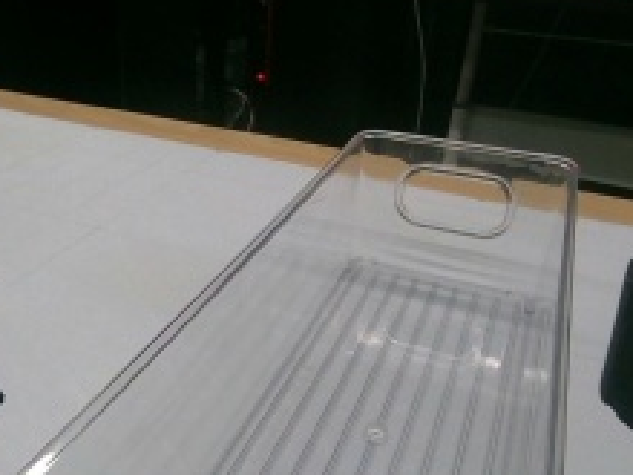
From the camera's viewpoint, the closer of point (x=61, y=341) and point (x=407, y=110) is point (x=61, y=341).
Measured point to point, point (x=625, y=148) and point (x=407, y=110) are 55cm apart.
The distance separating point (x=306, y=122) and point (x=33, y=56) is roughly 83cm.
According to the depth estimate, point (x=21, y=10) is 145cm from the camera.
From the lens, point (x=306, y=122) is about 199cm away.
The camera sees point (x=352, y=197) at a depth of 32cm.
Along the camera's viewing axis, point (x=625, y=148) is 163cm out.
